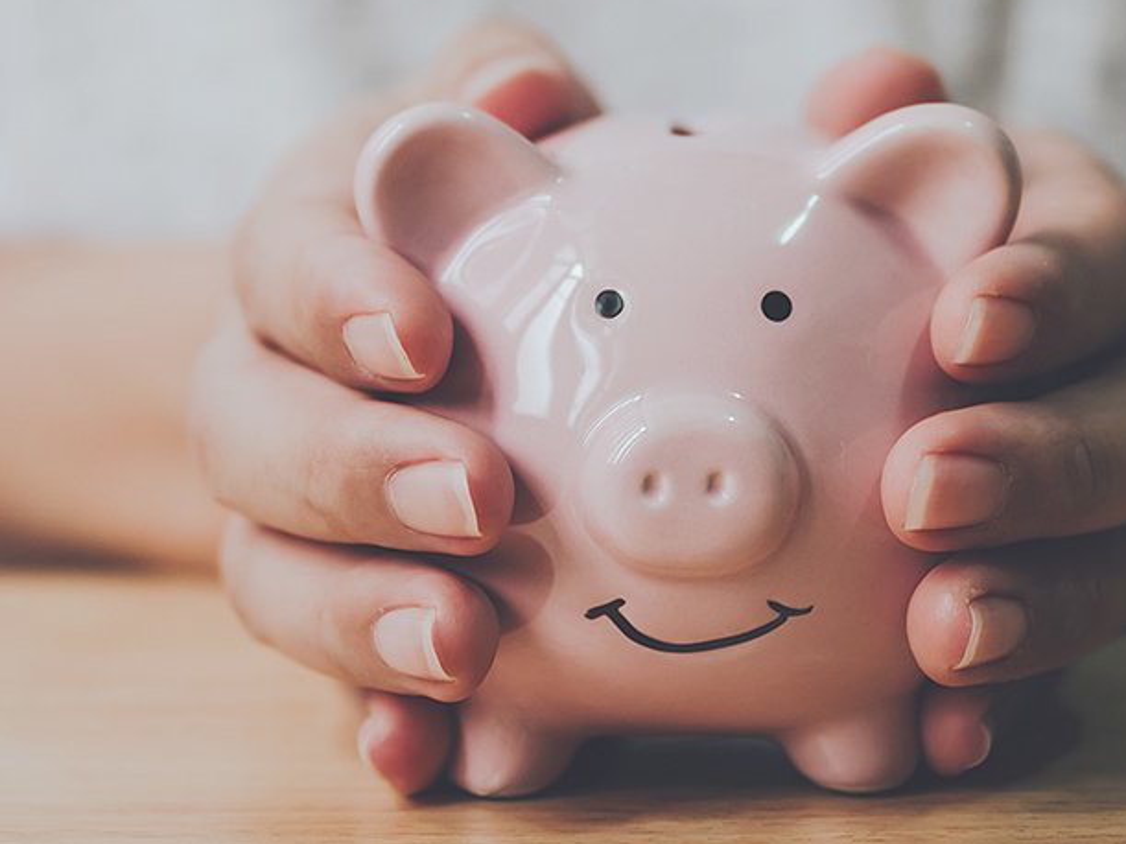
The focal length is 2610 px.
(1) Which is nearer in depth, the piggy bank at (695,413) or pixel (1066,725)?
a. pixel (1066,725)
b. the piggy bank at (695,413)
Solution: b
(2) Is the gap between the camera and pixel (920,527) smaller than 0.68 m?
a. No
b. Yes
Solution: b
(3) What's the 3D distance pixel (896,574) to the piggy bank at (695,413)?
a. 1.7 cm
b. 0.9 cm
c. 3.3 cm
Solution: c
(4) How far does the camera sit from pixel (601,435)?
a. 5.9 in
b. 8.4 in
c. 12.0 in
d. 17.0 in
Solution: c
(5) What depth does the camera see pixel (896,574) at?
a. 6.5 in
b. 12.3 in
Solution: b
